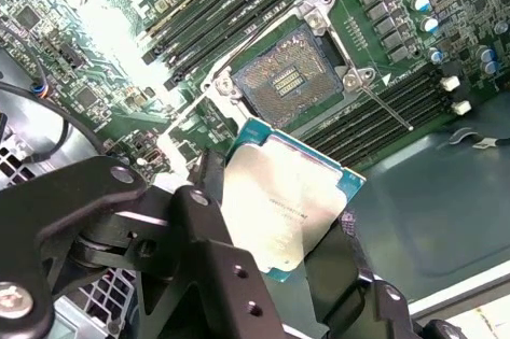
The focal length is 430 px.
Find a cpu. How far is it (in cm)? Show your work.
Pixel: (293, 200)
Endpoints: (223, 173), (326, 232)
Size in pixels = √((326 − 223)² + (232 − 173)²) = 119 px
Physical size ≈ 4.3 cm
Depth = focal length × physical size ÷ size in pixels = 430 × 4.3 ÷ 119 = 15.5 cm
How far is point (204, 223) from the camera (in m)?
0.102
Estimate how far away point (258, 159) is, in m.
0.136
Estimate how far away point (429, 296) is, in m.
0.201
